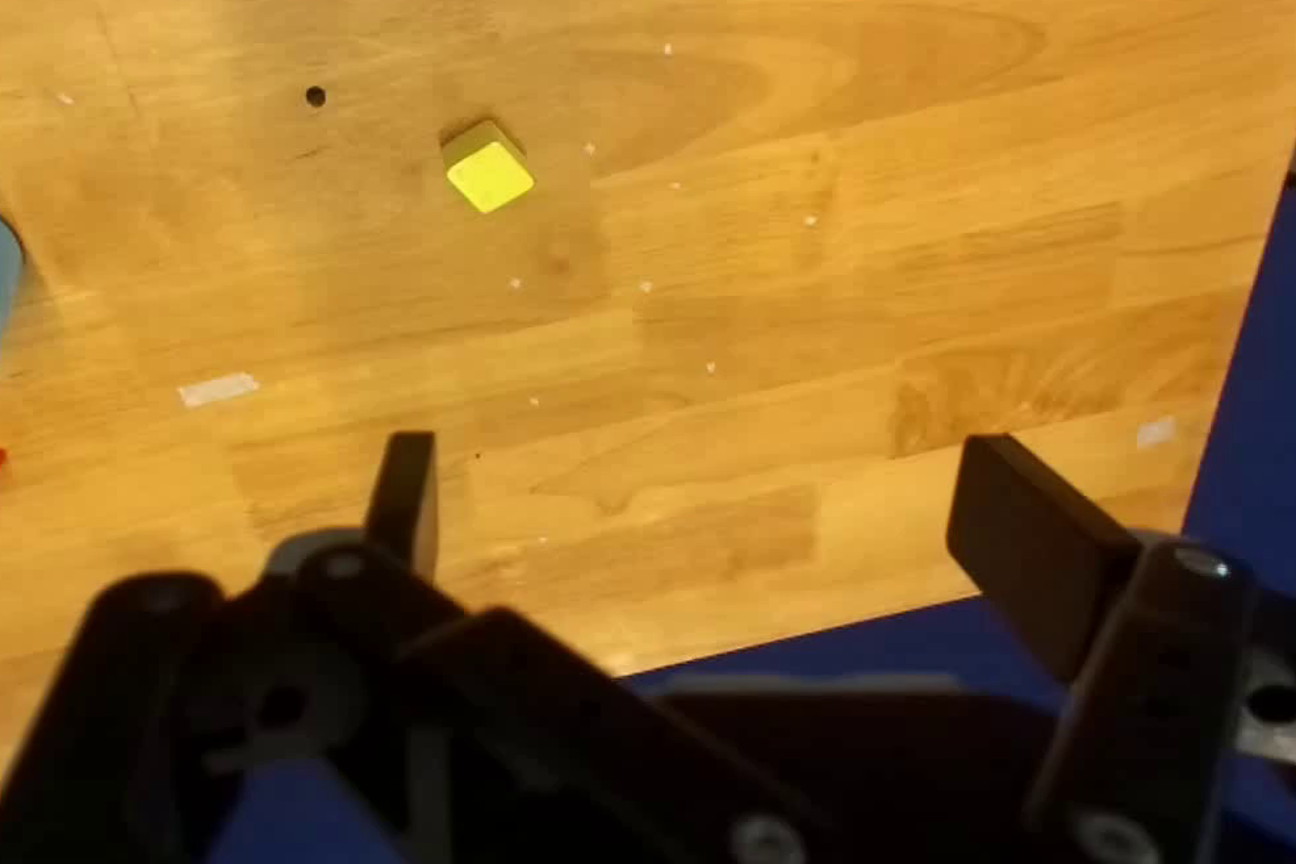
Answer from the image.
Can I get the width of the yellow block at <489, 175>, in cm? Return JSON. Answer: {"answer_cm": 3.3}
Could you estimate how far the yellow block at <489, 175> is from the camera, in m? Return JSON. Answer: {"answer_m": 0.447}
